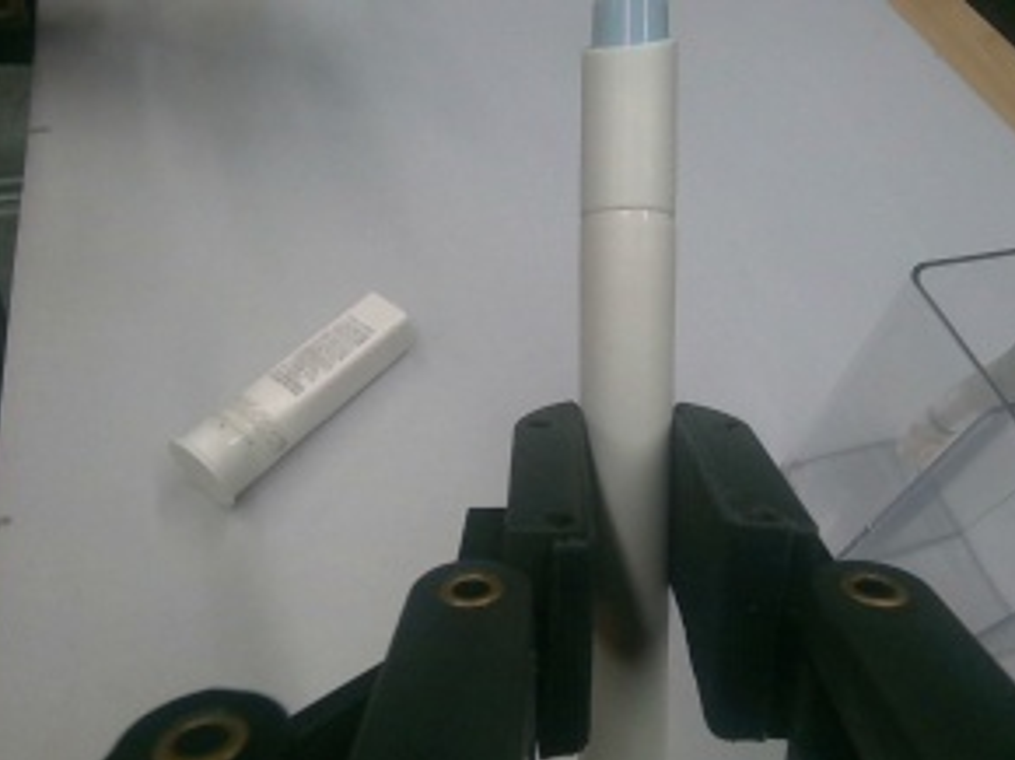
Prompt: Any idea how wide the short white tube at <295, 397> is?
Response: 2 cm

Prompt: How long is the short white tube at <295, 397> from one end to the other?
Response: 9 cm

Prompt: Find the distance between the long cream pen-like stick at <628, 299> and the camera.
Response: 10 cm

